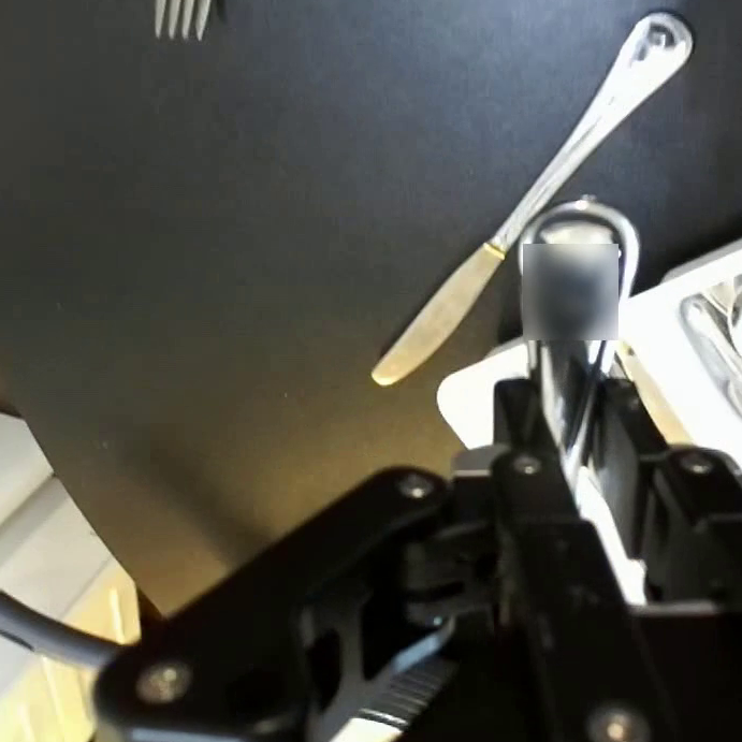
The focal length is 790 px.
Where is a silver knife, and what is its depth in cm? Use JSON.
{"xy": [656, 49], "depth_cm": 29.3}
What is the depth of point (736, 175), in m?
0.312
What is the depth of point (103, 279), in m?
0.442
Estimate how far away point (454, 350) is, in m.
0.399
